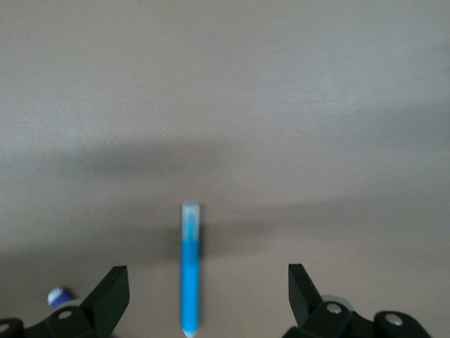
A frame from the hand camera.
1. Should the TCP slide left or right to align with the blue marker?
left
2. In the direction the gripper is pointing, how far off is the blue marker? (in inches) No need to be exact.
approx. 3 inches
